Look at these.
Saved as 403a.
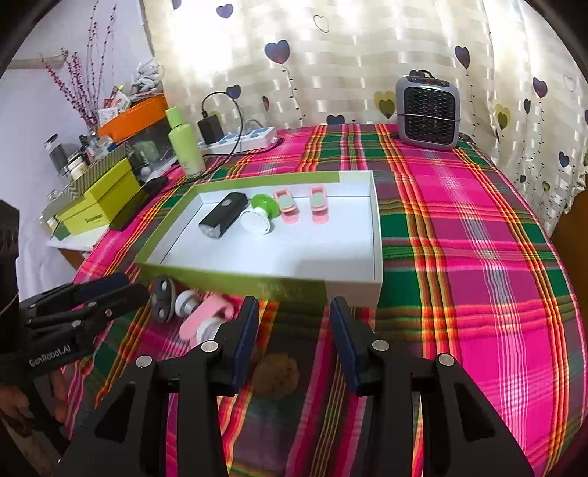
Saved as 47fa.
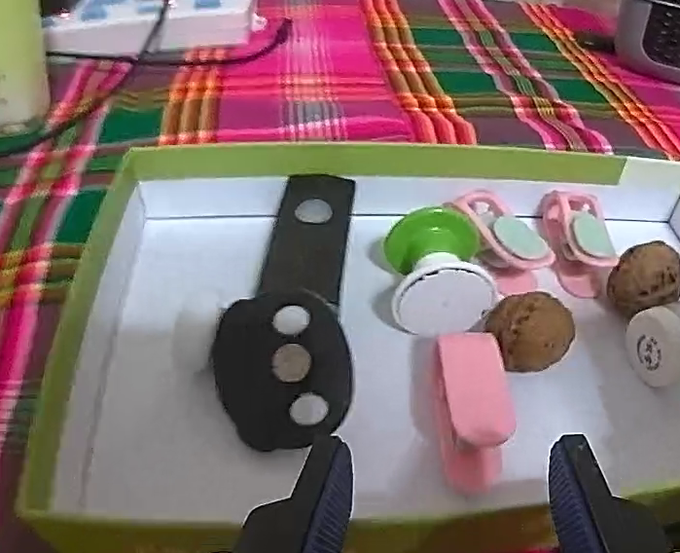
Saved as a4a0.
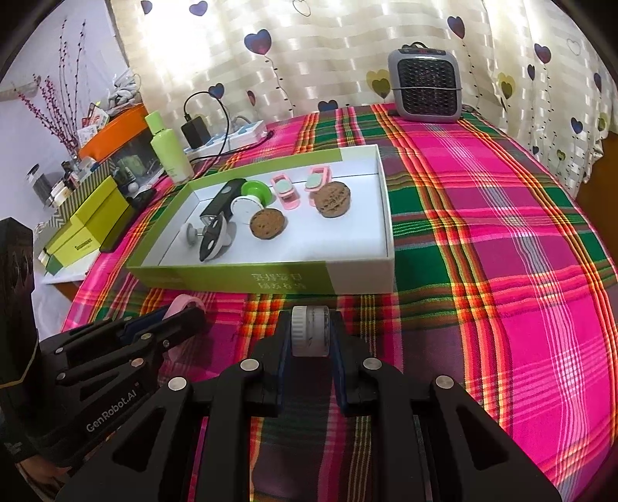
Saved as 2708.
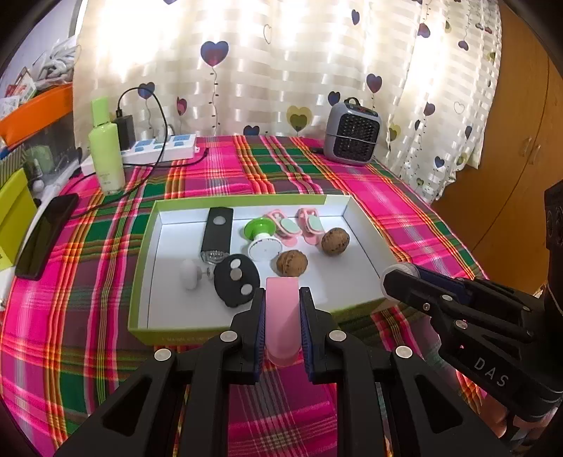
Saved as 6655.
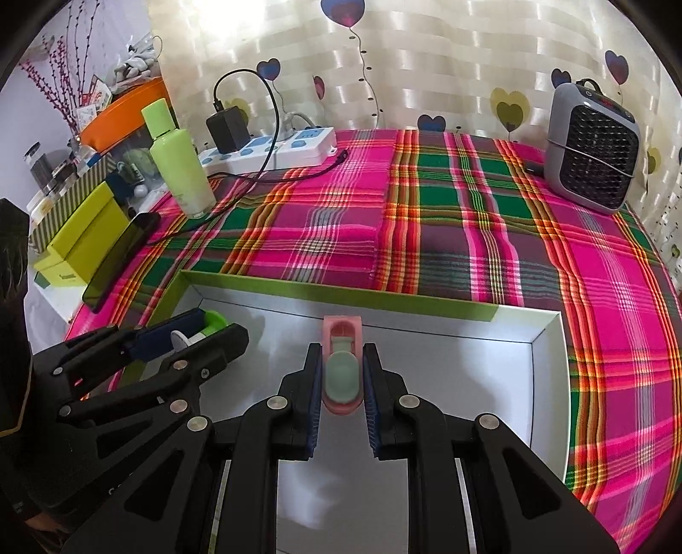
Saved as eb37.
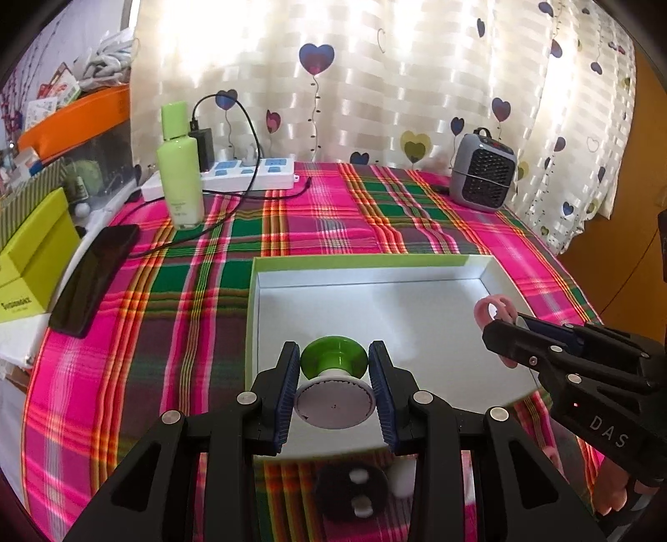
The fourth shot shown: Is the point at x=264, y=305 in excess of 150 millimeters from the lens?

no

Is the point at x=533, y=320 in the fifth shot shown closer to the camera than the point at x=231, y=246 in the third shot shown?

yes

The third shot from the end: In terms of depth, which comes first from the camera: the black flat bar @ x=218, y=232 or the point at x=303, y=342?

the point at x=303, y=342

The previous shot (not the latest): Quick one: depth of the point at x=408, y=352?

roughly 138 millimeters

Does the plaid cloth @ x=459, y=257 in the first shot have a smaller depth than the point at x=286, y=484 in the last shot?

no

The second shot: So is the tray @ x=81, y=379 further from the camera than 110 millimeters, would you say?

yes

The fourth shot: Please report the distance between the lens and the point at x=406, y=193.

roughly 398 millimeters

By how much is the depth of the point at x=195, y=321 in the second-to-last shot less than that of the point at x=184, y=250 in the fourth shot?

62 millimeters

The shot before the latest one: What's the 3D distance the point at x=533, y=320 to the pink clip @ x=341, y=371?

roughly 100 millimeters

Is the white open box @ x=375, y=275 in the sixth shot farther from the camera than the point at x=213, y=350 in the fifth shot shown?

yes

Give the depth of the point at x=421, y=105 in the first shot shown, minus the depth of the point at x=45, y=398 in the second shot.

134 millimeters

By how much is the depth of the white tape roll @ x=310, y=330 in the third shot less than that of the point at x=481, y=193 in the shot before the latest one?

107 millimeters

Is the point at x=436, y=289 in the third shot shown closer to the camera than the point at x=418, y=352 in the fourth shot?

yes

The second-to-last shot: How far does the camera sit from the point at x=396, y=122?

roughly 343 millimeters

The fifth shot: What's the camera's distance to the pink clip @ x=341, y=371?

roughly 105 millimeters

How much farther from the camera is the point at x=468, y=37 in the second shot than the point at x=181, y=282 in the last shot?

194 millimeters

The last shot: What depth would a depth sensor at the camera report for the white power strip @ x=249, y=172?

roughly 334 millimeters

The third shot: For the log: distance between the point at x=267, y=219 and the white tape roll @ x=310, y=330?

roughly 112 millimeters

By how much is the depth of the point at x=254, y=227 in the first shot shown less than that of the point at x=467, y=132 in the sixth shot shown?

210 millimeters

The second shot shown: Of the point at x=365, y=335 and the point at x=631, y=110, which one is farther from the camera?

the point at x=631, y=110

